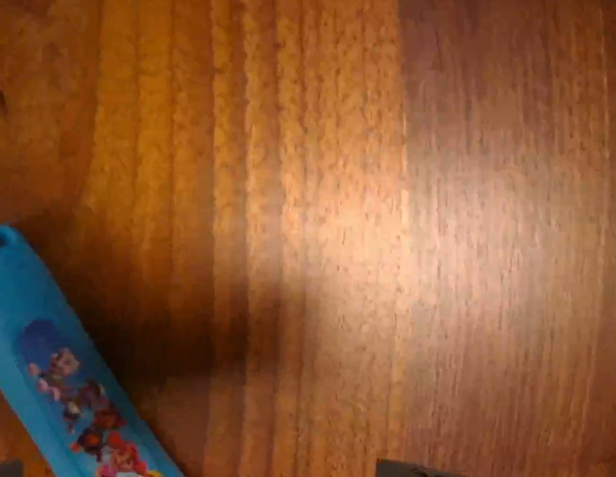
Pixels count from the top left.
closest between the blue tube near <111, 462> and the spot at pixel <445, 446>:
The blue tube near <111, 462>
the spot at pixel <224, 8> camera distance:
14.1cm
estimated depth of the spot at pixel <595, 83>:
16.7cm
closer to viewer the spot at pixel <61, 189> vs the spot at pixel <429, 234>:
The spot at pixel <61, 189>
point-to-point distance the blue tube near <111, 462>–the spot at pixel <445, 446>:
10.9cm
